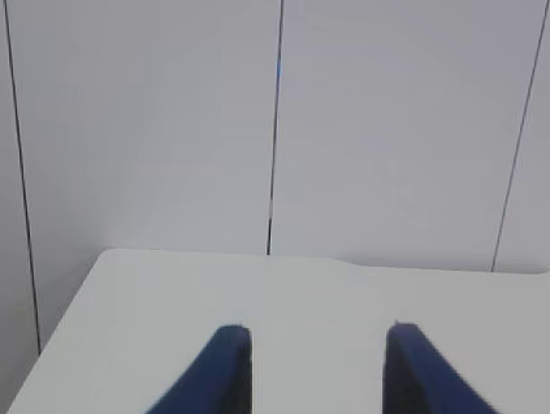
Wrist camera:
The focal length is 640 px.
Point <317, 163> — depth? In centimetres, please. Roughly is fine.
104
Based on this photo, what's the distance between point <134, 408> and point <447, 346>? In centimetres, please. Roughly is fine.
42
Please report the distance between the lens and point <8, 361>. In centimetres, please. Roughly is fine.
119
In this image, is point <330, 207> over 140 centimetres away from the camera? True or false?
false
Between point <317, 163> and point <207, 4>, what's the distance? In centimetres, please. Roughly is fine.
30
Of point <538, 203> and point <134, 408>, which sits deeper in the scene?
point <538, 203>
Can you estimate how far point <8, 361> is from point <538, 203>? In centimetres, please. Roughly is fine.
97
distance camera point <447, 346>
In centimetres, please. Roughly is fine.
87
